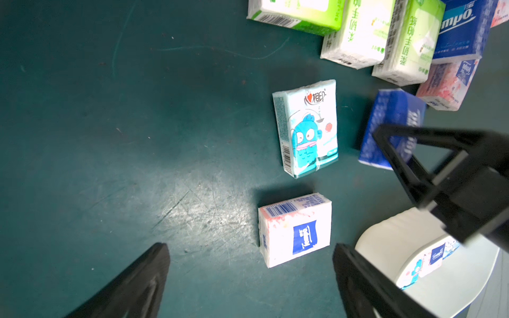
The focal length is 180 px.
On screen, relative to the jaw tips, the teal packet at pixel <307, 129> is higher.
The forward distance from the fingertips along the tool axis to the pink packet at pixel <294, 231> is 5.8 cm.
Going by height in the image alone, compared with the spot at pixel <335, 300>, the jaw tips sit higher.
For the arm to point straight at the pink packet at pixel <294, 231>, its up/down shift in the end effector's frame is 5.0 cm down.
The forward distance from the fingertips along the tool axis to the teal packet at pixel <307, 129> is 8.1 cm.
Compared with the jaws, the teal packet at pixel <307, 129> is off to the right.
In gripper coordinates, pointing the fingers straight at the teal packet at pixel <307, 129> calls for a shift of 4.6 cm right and 3.8 cm up.
